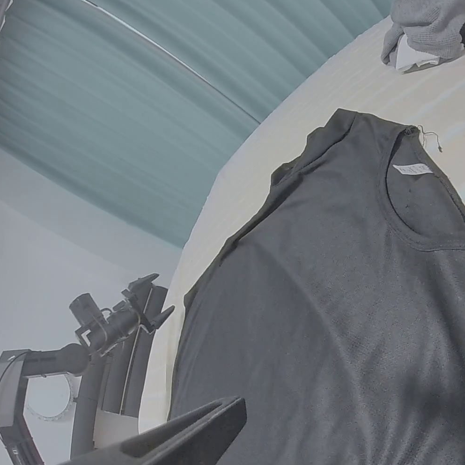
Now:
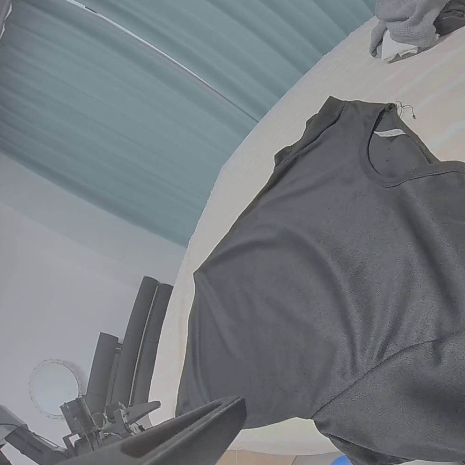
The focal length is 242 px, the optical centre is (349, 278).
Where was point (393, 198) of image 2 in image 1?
[418, 264]
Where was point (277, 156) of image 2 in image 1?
[276, 174]
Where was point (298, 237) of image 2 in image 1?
[297, 287]
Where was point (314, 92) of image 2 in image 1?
[319, 98]
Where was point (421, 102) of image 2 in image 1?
[448, 130]
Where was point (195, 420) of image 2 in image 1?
on the gripper
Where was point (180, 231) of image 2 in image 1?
[177, 232]
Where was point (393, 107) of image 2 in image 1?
[414, 131]
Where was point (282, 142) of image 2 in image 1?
[283, 155]
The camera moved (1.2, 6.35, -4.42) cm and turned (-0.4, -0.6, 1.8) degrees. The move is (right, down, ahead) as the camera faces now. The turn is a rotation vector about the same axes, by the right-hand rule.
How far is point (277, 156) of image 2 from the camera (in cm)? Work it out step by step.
In image 1: (276, 174)
Lens distortion: too large to triangulate
Depth by eye ≈ 46.1 cm
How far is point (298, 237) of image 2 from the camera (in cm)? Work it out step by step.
In image 1: (297, 287)
Lens distortion: small
Without the rotation = (297, 287) rotated by (0.4, 0.6, -1.8) degrees = (300, 287)
Shift in y = 287 − 237 = 50 px
Pixels from centre = 287 − 278 = 9 px
Depth = (focal length × move down − pixels from centre × move ahead) / shift = (242 × 6.35 − 9 × (-4.42)) / 50 = (1536.7 − (-39.78)) / 50 = 1576.48 / 50 = 31.5 cm
